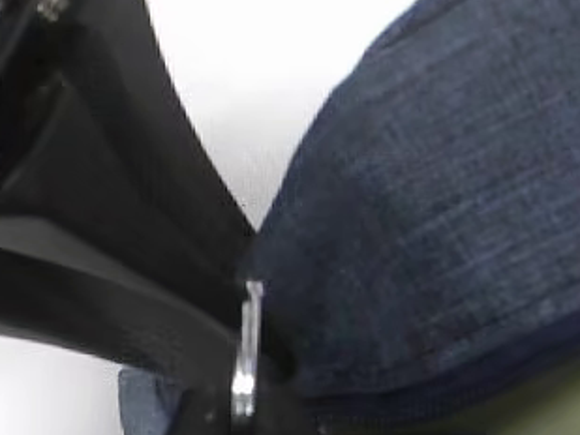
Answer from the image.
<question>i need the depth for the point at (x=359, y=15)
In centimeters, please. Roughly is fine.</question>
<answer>The depth is 43 cm.</answer>
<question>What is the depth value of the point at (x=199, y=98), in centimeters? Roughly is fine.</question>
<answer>Estimated at 39 cm.</answer>
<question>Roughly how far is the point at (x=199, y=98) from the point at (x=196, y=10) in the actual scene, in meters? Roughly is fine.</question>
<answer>Straight line: 0.06 m.</answer>
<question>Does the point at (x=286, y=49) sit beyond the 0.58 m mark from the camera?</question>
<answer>nope</answer>
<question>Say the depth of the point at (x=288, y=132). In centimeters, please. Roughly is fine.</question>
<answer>Roughly 38 cm from the viewpoint.</answer>
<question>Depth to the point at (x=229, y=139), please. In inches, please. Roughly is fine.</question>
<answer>Approximately 15 in.</answer>
